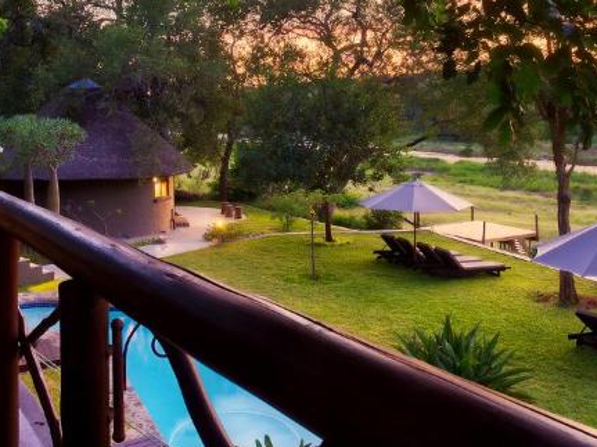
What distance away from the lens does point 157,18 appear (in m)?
26.0

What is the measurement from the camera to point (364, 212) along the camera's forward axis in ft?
86.3

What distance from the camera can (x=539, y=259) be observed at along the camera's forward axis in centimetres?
1201

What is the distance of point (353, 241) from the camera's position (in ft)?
69.5

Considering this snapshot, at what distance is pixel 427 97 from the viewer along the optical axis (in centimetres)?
2064

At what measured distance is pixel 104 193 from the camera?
22628 mm

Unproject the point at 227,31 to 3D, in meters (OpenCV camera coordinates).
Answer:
(-2.55, -7.12, 26.14)

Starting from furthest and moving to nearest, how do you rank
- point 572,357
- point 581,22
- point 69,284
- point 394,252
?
point 394,252
point 572,357
point 581,22
point 69,284

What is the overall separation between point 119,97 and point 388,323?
16.2 m

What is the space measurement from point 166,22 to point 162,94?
8.78 ft

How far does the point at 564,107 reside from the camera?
2336 millimetres

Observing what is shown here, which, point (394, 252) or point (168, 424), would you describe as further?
point (394, 252)

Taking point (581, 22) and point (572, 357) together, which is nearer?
point (581, 22)

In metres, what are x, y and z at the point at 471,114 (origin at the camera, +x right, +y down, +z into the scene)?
(3.81, -2.40, 15.24)

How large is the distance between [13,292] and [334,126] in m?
16.6

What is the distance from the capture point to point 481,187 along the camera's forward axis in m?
45.2

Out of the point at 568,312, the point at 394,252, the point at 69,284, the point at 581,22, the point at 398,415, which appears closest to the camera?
the point at 398,415

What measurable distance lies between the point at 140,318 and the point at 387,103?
1804cm

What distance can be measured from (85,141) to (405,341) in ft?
49.8

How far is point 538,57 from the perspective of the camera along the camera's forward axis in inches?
86.7

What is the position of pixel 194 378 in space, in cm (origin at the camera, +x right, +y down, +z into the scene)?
(-16, 25, 124)

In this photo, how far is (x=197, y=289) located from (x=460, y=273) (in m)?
15.6

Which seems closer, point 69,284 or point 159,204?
point 69,284
